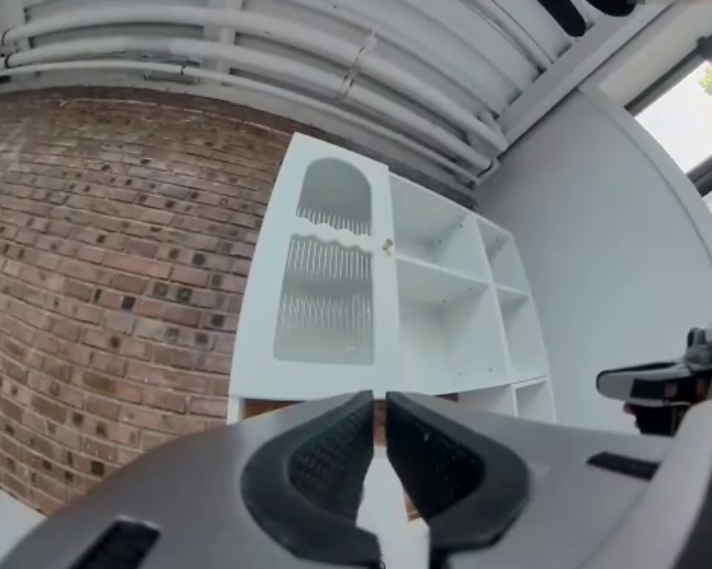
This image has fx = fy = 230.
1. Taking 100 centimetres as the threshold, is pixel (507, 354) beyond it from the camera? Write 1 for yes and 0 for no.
0
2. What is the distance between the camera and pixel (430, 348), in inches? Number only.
31.2
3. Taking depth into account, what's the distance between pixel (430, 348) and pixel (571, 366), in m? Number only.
0.808
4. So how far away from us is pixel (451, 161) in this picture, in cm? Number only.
128.7
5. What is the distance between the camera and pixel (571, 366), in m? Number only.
0.822
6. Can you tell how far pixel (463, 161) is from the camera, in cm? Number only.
127.9
